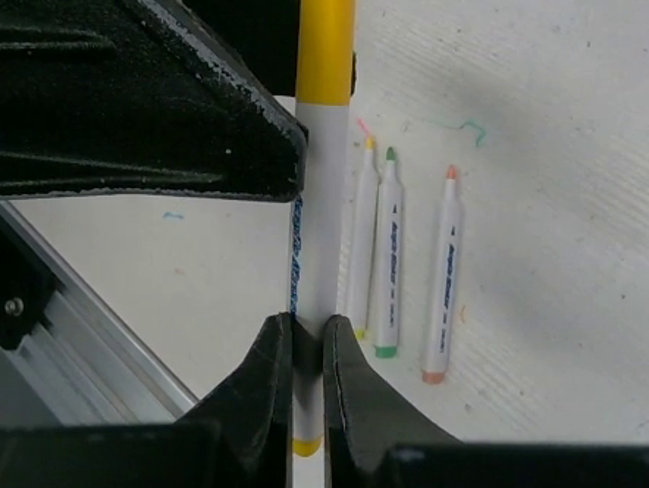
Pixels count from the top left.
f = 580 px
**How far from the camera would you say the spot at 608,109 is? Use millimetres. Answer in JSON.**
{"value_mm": 273}

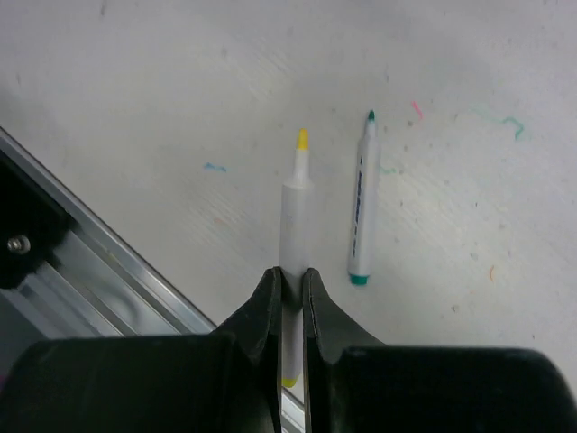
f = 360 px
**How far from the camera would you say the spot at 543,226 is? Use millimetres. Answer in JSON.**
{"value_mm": 221}

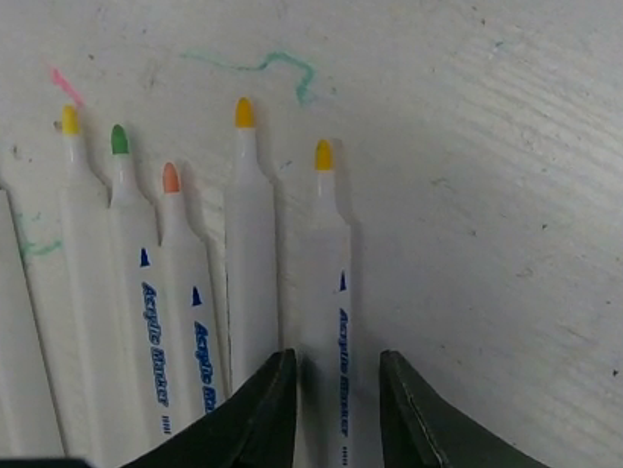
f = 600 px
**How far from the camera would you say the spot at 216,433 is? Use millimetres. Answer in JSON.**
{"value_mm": 92}

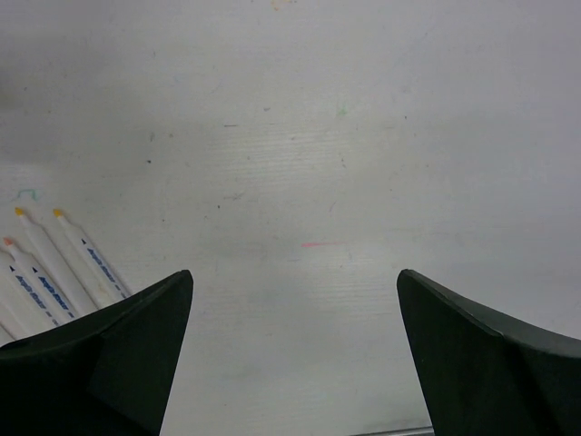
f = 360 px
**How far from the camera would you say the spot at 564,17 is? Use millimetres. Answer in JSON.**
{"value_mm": 310}

